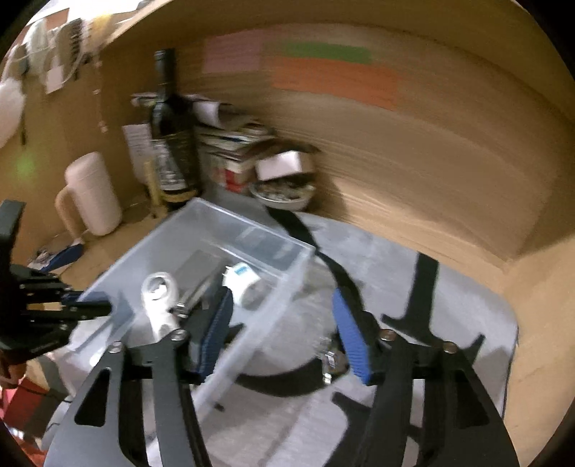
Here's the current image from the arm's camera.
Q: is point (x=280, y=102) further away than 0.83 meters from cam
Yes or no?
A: No
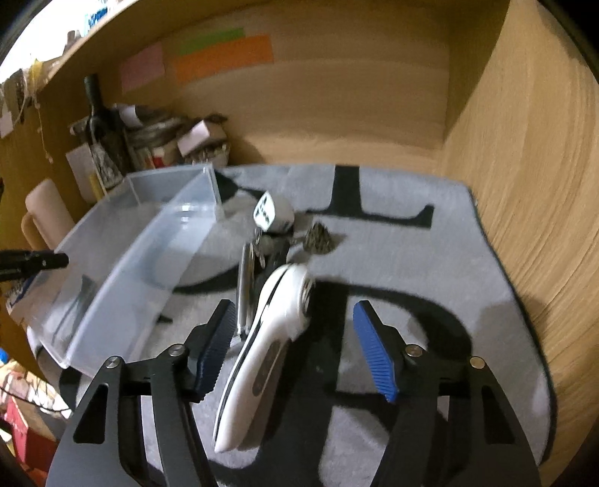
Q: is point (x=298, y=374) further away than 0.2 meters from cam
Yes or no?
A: No
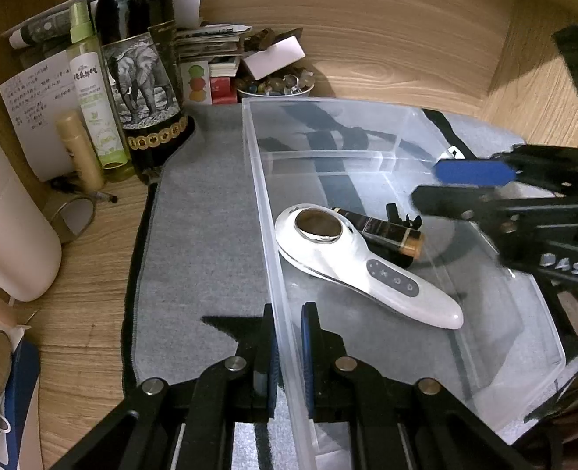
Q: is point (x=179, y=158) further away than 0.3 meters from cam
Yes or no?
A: No
